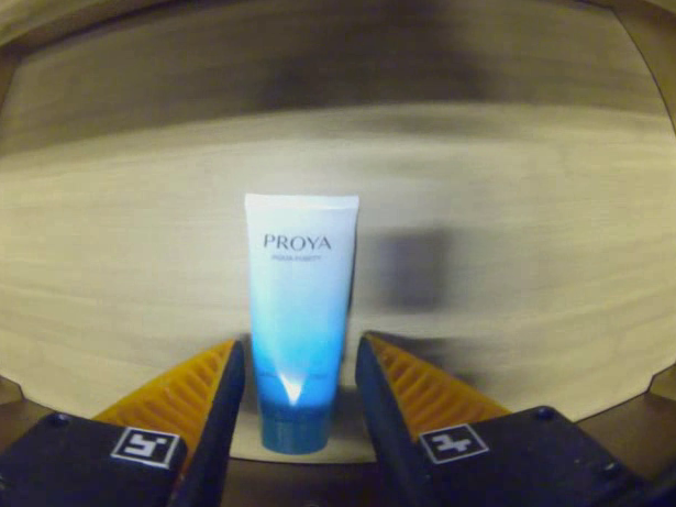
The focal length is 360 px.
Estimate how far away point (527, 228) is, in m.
0.145
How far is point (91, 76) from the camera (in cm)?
18.9
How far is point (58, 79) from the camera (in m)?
0.193
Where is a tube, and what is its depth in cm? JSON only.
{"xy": [279, 284], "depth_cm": 13.8}
